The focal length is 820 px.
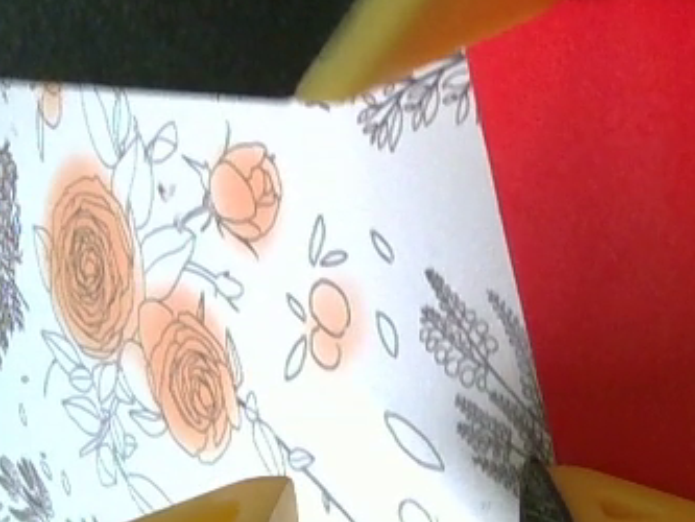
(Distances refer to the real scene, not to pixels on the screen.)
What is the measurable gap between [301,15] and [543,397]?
5.6cm

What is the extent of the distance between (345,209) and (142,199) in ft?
0.184

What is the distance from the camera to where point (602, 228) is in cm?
8.8

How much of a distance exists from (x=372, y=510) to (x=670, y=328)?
0.056 metres

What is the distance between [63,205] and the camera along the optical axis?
0.601 ft

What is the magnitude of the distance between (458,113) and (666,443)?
1.79 inches

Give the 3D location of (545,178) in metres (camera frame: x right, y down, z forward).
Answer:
(0.023, -0.010, 0.092)

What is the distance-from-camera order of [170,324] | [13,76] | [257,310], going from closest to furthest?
1. [13,76]
2. [257,310]
3. [170,324]

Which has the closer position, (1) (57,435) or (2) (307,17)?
(2) (307,17)

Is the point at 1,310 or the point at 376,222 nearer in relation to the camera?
the point at 376,222

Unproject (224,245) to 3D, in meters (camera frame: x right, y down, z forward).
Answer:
(-0.021, -0.003, 0.140)

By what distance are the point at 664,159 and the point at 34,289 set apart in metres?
0.159

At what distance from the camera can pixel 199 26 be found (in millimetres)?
60

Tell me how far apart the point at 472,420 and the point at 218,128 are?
0.217 ft

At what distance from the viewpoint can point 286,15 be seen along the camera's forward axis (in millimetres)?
61

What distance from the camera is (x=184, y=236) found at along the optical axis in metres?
0.149

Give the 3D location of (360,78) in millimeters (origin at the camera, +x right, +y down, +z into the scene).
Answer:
(1, -15, 66)

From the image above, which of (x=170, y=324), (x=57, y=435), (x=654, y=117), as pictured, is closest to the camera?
(x=654, y=117)

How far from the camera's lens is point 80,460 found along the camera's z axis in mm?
189

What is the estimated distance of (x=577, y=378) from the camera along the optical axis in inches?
3.64

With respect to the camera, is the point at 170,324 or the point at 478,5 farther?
the point at 170,324

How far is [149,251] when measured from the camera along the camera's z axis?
15.8 centimetres

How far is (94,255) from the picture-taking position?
175 mm
